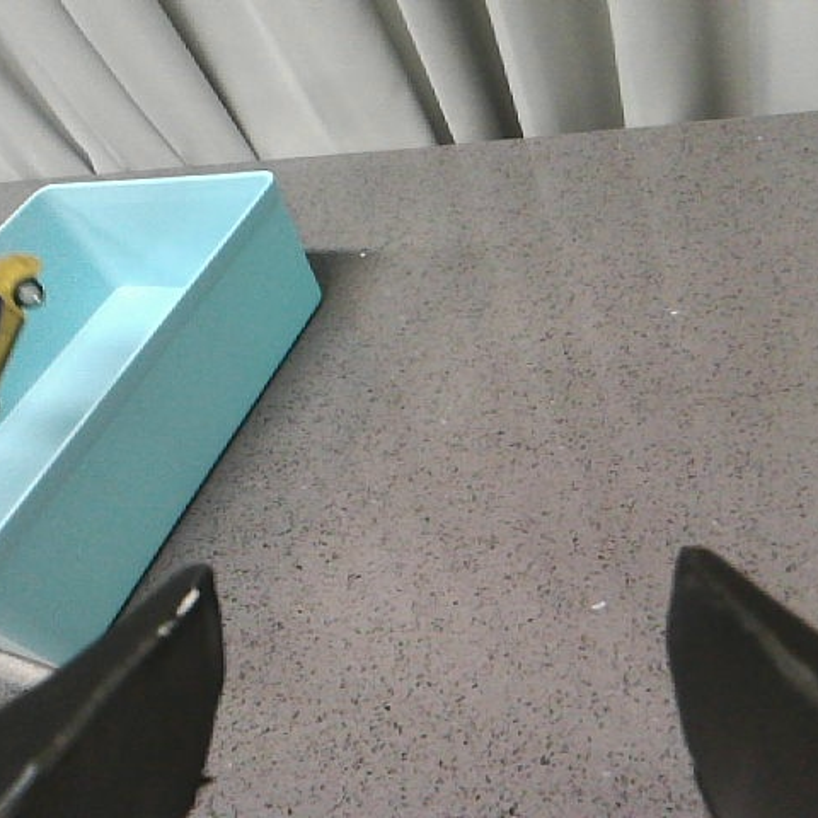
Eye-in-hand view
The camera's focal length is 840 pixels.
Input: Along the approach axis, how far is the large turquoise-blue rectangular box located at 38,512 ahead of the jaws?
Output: About 268 mm along the axis.
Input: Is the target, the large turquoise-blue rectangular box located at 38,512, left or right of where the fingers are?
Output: Left for the large turquoise-blue rectangular box located at 38,512.
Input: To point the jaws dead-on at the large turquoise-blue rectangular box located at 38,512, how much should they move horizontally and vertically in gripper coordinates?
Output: The alignment correction needed for the large turquoise-blue rectangular box located at 38,512 in the gripper frame is 202 mm to the left and 131 mm down.
